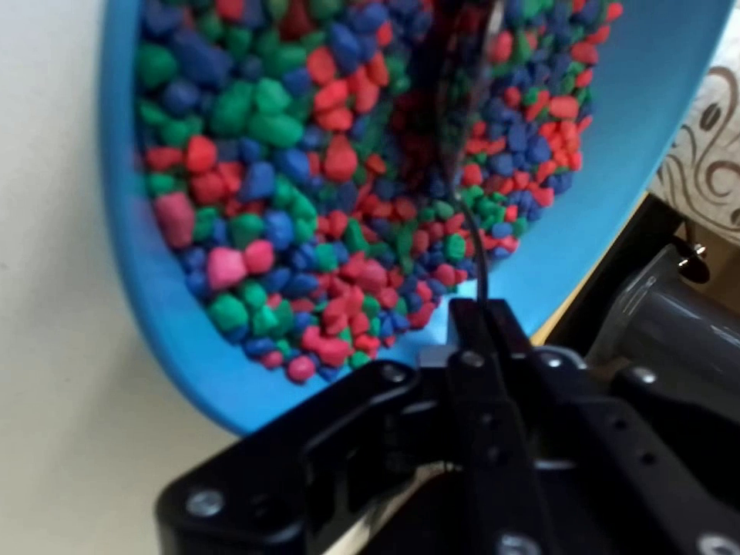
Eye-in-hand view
Euclidean distance the silver spoon @ (x=474, y=246) to pixel (x=159, y=337) ... 11 cm
depth reading for pixel (x=573, y=29) ... 16 cm
depth at pixel (x=1, y=509) ... 16 cm
depth separation pixel (x=159, y=337) to pixel (x=59, y=363) ... 7 cm
real distance pixel (x=573, y=29) to pixel (x=51, y=123) ... 14 cm
